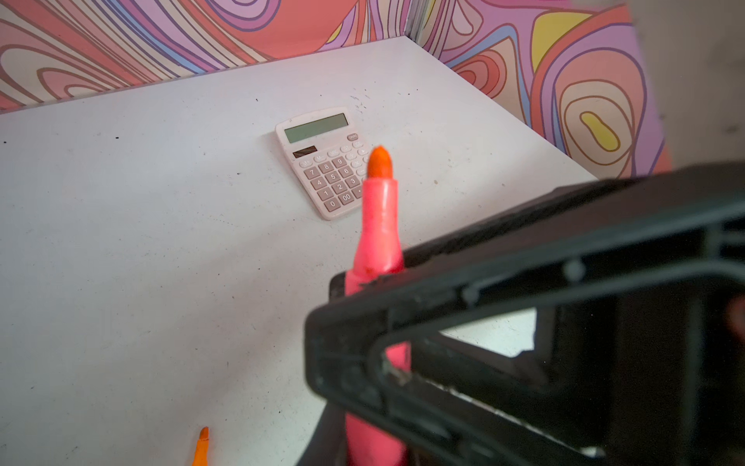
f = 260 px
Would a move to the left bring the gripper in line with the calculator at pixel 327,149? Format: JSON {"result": true}
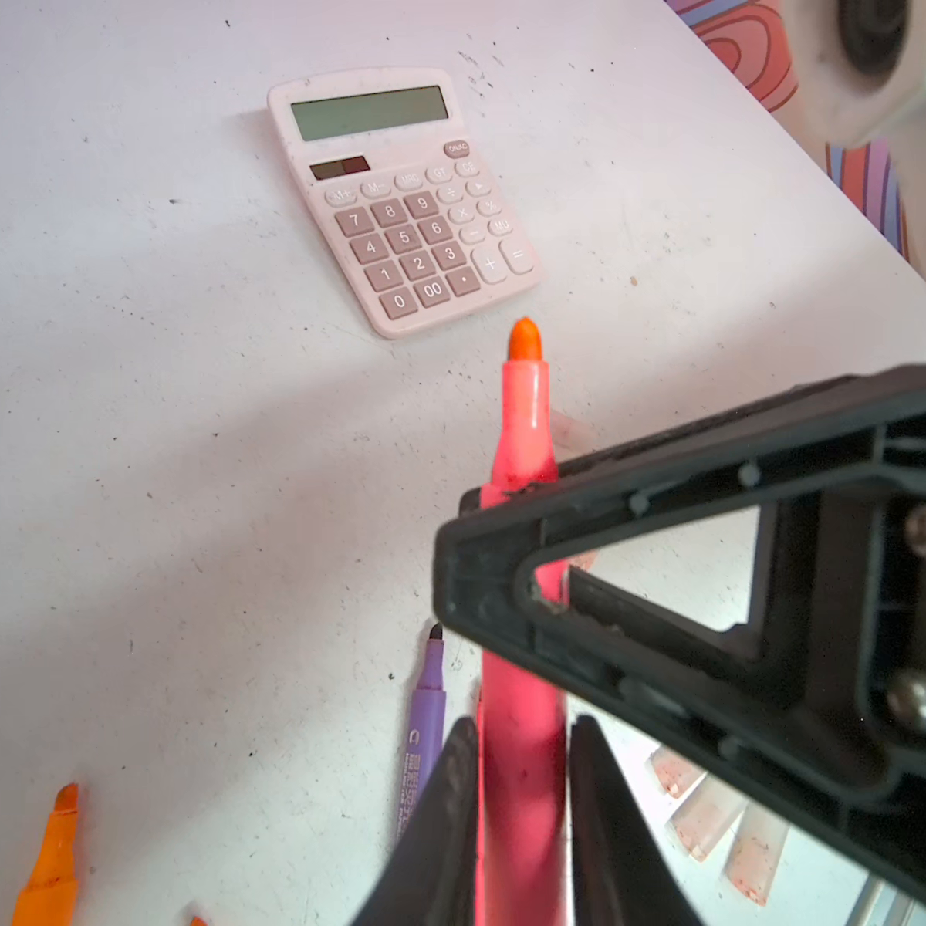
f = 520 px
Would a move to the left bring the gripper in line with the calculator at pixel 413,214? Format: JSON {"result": true}
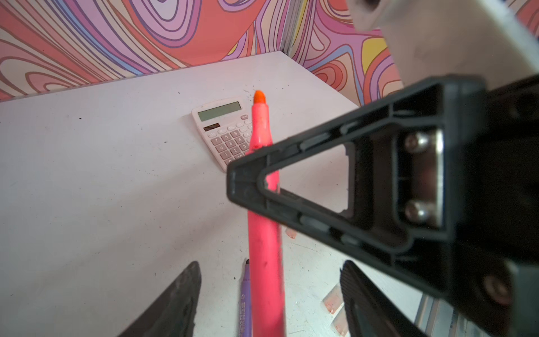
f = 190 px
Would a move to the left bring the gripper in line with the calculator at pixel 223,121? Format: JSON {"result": true}
